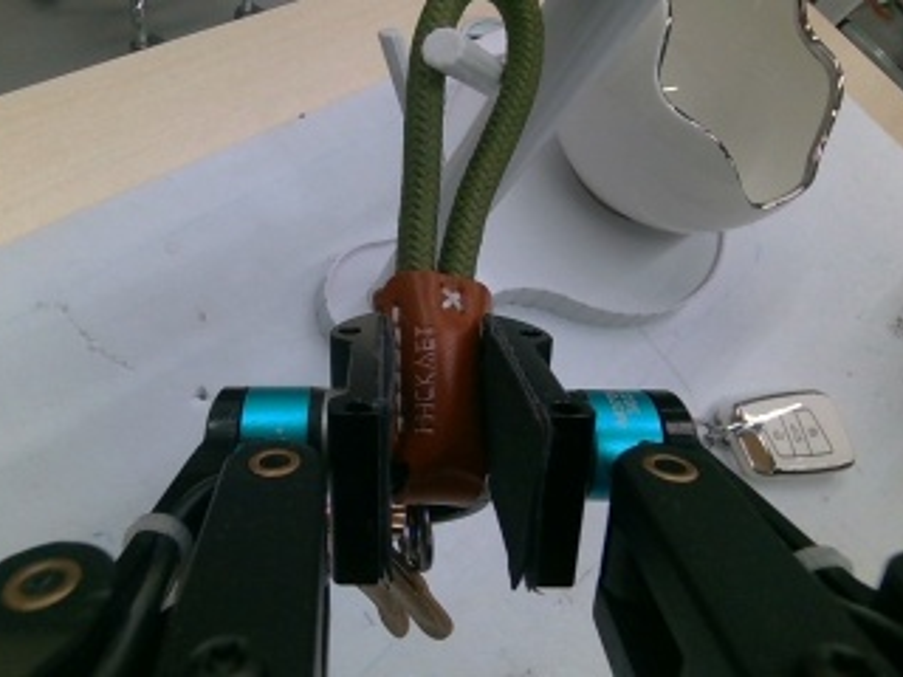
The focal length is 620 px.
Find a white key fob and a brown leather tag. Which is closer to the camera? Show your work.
White key fob: at (785, 435), depth ≈ 28.6 cm
Brown leather tag: at (435, 303), depth ≈ 11.3 cm
Depths: 11.3 < 28.6
Answer: brown leather tag
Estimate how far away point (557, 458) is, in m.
0.08
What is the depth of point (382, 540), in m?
0.08
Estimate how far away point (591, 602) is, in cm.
24.3
